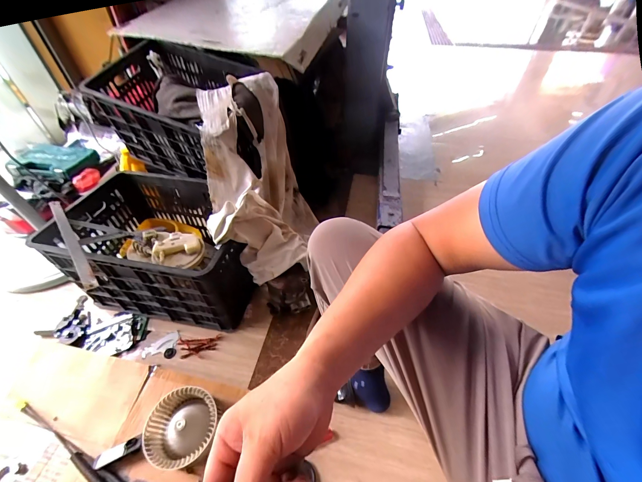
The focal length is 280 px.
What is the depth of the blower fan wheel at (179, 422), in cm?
60.7
